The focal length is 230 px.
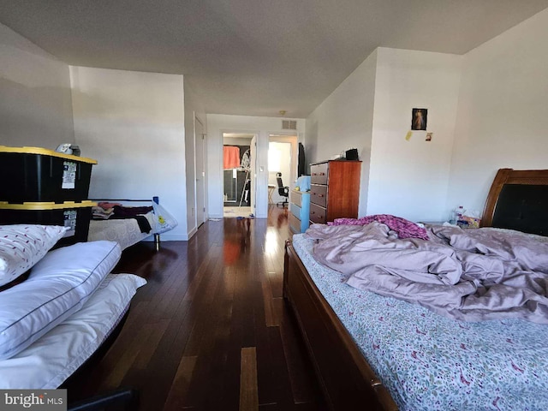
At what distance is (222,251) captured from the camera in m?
3.12

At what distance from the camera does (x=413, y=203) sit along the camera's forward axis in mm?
2840

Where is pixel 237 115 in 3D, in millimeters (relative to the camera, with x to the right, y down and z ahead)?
(-838, -2079, 5266)

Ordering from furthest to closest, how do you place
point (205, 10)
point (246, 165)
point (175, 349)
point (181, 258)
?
point (246, 165), point (181, 258), point (205, 10), point (175, 349)

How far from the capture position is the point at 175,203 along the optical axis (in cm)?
353

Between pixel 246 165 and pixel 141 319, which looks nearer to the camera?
pixel 141 319

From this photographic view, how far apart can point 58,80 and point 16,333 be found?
12.2 ft

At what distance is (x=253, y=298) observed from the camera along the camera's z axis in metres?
1.92

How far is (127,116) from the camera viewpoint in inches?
128

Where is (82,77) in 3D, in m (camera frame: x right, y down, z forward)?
(-2.61, -1.75, 3.12)

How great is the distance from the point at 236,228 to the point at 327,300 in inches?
144

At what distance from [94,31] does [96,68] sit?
1058 mm

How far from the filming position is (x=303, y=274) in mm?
1397

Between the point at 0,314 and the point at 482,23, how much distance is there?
3.54 m

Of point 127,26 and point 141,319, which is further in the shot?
point 127,26

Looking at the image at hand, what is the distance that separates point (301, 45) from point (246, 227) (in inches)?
126

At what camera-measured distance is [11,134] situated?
2291 millimetres

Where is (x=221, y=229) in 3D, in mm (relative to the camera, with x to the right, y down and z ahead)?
(-1012, 469, 4395)

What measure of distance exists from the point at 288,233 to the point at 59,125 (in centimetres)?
364

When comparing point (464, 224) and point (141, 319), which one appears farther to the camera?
point (464, 224)

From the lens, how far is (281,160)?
8.88 metres

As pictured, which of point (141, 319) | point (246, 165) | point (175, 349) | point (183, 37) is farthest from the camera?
point (246, 165)

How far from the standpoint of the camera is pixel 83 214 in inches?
65.4
